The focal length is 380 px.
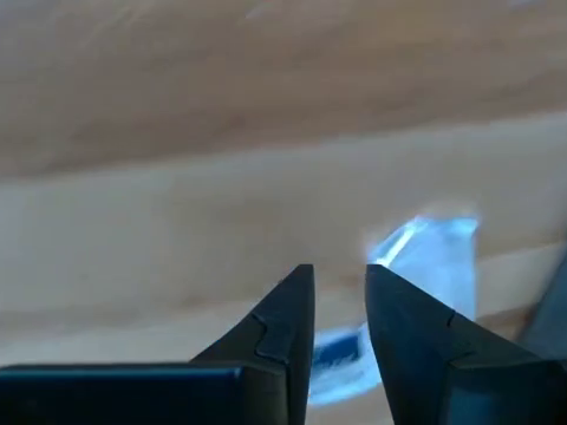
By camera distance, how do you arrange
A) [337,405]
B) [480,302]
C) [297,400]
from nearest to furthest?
[297,400] → [480,302] → [337,405]

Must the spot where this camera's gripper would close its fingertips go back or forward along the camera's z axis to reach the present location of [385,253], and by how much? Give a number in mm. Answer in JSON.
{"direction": "forward", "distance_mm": 25}

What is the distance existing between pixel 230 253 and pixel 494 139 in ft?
0.293

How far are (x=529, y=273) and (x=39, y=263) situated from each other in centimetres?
17.6

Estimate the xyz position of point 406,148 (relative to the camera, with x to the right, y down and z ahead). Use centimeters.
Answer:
(3.6, -1.9, 11.1)

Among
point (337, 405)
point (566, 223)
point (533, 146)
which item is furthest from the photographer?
point (337, 405)

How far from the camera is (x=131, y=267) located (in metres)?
0.118

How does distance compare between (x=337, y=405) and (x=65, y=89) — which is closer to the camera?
(x=65, y=89)

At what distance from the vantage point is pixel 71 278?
11.5 centimetres

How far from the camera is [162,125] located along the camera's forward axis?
3.66 inches

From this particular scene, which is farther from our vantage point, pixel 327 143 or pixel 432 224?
pixel 432 224

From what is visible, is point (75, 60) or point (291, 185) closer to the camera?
point (75, 60)

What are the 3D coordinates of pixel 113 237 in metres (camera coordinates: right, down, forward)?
(-0.047, 0.007, 0.110)

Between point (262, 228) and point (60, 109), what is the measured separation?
0.060 m

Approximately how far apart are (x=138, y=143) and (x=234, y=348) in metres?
0.057

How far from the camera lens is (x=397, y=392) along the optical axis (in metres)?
0.078

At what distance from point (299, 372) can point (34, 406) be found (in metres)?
0.045

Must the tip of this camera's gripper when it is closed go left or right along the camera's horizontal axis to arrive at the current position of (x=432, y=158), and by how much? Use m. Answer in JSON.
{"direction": "right", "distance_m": 0.028}

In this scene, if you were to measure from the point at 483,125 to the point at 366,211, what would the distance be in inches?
1.71

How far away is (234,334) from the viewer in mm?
67

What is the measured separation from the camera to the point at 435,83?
100mm

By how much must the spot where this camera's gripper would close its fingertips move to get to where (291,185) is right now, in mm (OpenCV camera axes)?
(-15, -26, 3)

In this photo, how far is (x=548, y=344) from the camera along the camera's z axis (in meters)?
0.161

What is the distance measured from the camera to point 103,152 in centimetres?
9.4

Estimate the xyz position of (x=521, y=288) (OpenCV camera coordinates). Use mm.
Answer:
(103, 33, 159)

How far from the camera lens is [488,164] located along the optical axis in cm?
11.9

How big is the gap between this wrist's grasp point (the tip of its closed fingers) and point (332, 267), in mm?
26
